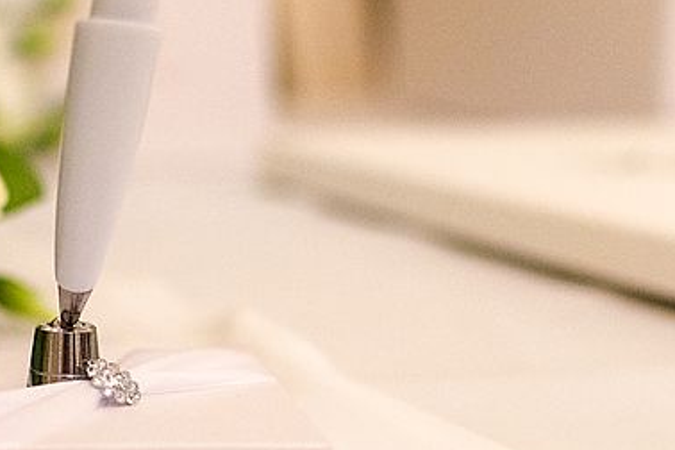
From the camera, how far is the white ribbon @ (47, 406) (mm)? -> Approximately 391 millimeters.
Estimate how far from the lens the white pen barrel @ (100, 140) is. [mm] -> The white pen barrel @ (100, 140) sits about 397 millimeters away.
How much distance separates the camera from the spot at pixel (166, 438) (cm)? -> It's about 38.1 centimeters away.
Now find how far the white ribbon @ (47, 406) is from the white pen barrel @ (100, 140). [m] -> The distance is about 0.045 meters.
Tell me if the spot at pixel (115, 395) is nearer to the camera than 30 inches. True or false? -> true
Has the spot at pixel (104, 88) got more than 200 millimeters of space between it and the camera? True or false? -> true
